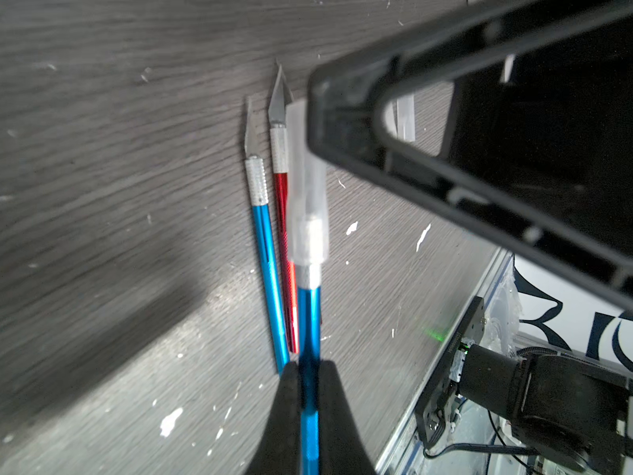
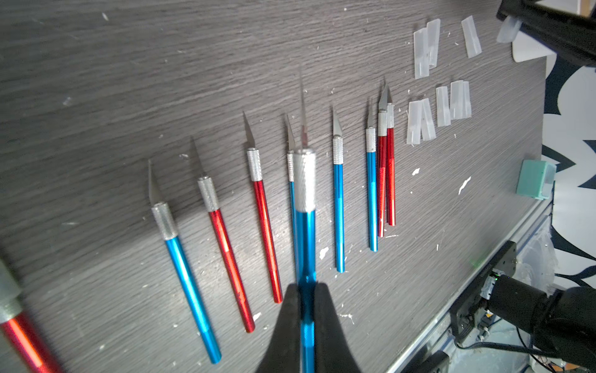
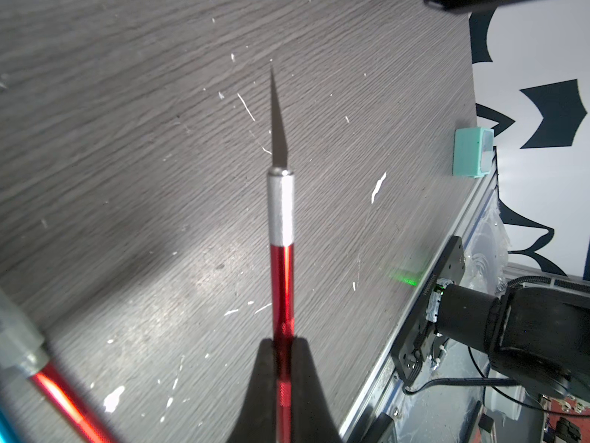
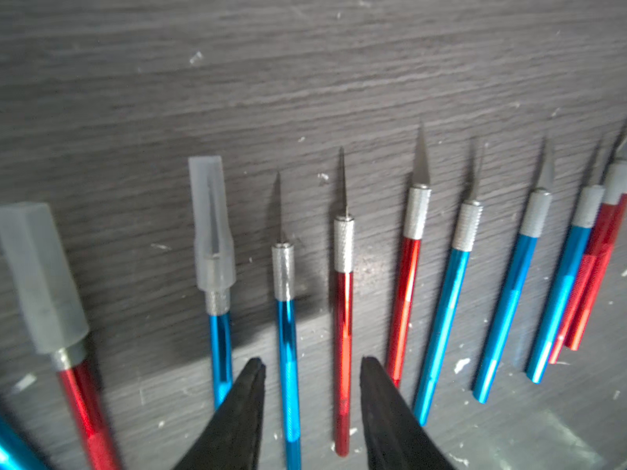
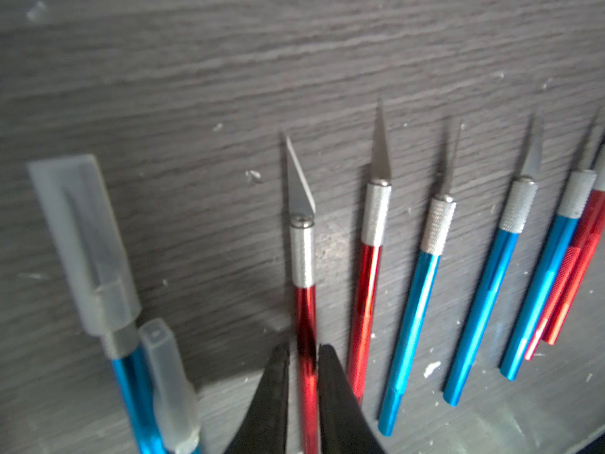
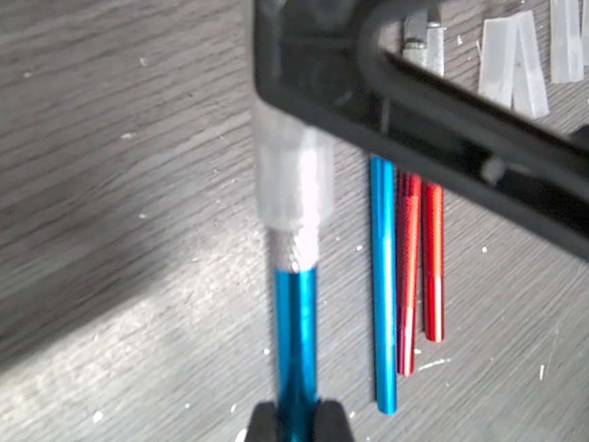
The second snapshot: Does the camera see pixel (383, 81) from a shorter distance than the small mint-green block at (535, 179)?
Yes
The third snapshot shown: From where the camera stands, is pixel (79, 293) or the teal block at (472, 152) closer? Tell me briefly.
Pixel (79, 293), it seems.
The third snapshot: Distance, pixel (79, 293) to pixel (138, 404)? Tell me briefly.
Just about 0.062 m.
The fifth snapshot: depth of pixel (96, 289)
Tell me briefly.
0.060 m from the camera.
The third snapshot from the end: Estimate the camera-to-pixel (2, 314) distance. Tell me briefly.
I'd say 0.079 m.
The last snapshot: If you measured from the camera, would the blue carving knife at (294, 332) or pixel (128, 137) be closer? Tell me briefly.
Should be the blue carving knife at (294, 332).
